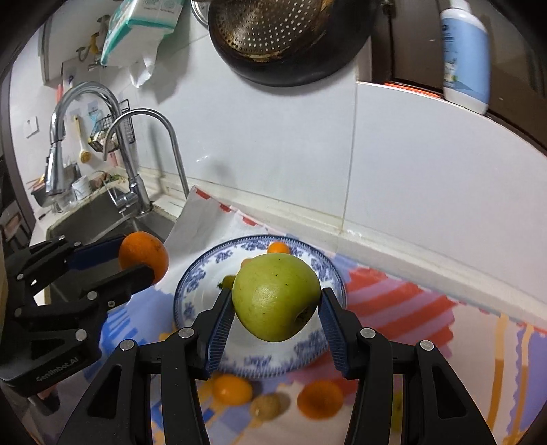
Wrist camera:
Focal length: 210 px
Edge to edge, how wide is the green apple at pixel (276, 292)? I'd put it at 4.4 cm.
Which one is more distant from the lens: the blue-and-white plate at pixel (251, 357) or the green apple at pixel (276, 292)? That would be the blue-and-white plate.
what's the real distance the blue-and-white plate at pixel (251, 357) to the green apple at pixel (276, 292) 14.5 cm
